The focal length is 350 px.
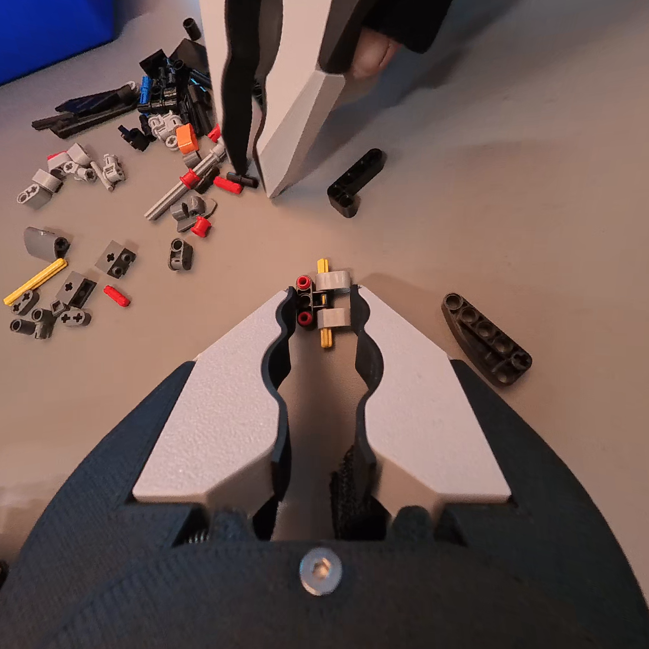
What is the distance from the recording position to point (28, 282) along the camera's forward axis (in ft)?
0.616

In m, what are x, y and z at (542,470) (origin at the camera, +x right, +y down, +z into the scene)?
(0.041, 0.028, 0.066)

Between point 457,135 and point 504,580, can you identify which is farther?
point 457,135

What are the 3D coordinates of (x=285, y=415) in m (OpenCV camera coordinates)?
(-0.009, 0.020, 0.078)

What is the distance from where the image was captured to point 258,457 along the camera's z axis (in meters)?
0.068

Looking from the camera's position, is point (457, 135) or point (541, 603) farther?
point (457, 135)

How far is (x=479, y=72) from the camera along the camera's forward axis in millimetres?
167

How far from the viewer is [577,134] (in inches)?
5.91

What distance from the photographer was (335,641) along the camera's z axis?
0.139 feet

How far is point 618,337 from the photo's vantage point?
0.129 meters

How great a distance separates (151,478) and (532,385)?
129mm

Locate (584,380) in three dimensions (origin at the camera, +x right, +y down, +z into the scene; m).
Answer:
(0.095, 0.020, 0.128)

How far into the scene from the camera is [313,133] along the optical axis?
141 millimetres

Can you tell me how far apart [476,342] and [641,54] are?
14.7 cm

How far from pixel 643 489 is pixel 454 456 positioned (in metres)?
0.099

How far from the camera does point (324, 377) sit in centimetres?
14.8

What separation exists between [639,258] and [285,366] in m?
0.140

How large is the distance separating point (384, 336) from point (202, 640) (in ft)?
0.254

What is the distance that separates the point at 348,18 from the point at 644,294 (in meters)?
0.139

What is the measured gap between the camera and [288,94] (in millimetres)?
127
